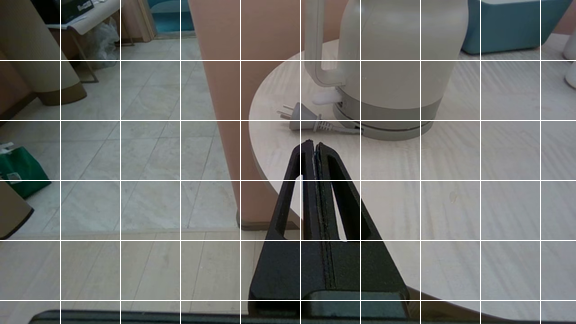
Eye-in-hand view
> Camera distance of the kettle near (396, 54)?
approximately 32.0 cm
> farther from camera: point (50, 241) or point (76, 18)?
point (76, 18)
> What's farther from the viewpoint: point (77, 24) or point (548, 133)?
point (77, 24)
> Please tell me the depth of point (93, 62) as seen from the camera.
approximately 221.8 cm
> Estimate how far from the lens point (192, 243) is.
approximately 116.8 cm
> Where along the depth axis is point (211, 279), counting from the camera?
approximately 106.7 cm
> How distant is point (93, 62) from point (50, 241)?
approximately 158.9 cm
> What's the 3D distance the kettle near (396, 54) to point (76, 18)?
approximately 232.1 cm
